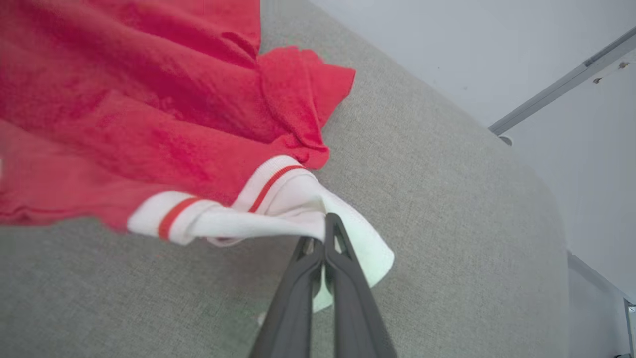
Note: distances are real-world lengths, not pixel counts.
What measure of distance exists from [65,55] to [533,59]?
59.8 centimetres

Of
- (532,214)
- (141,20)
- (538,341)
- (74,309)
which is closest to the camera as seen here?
(74,309)

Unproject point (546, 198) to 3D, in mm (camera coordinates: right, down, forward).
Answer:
(334, 28, 347)

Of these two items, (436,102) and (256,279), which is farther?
(436,102)

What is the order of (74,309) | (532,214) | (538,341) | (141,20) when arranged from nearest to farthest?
(74,309) < (141,20) < (538,341) < (532,214)

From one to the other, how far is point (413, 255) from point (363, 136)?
119mm

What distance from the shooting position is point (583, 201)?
62.8cm

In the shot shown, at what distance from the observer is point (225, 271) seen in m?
0.17

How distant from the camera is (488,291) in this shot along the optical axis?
0.23m

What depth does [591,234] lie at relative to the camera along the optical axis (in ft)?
2.30

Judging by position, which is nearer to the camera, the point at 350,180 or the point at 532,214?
the point at 350,180

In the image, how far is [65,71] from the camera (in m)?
0.16

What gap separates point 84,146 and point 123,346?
0.12 m

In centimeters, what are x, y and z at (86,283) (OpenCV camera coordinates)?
(-13.9, 6.3, 14.3)

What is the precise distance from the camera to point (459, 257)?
0.769ft

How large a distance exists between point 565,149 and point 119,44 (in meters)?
0.81

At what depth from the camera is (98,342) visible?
13.8 cm

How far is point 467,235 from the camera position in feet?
0.82

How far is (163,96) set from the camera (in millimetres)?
173

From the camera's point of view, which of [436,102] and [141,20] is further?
[436,102]

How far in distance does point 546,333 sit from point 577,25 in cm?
42.8

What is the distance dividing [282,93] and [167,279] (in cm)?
14.6

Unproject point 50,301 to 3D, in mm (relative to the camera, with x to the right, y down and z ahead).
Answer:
(-157, 72, 136)
